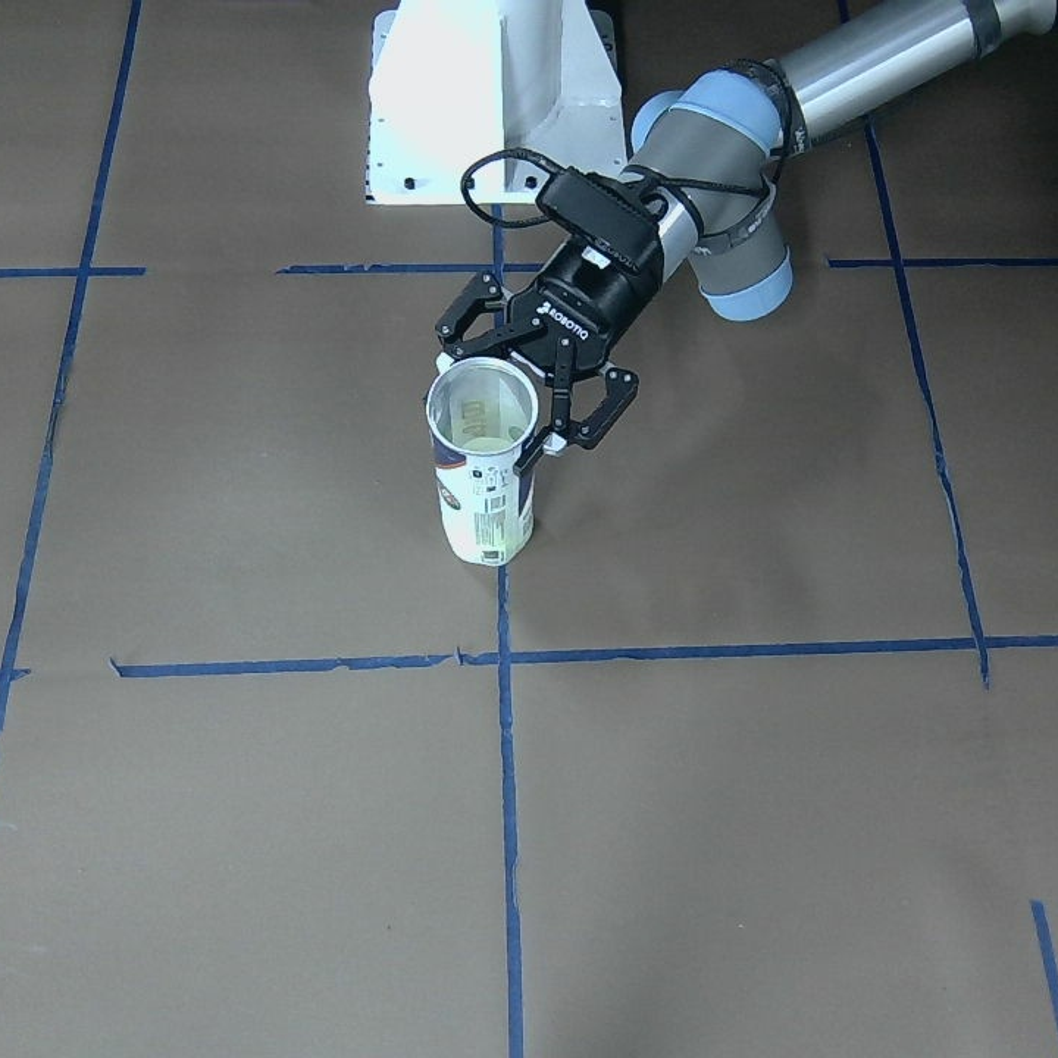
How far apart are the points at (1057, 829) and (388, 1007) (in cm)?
52.7
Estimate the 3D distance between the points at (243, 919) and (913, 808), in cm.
51.8
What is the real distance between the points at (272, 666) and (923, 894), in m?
0.539
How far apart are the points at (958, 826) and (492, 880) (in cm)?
36.4
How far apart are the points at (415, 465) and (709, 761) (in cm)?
36.0
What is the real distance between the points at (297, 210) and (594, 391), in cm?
48.6
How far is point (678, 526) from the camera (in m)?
0.888
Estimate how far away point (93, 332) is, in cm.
94.2
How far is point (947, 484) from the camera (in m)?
0.920
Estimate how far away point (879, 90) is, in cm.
85.7
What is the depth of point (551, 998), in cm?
72.9
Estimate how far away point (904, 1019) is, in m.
0.736
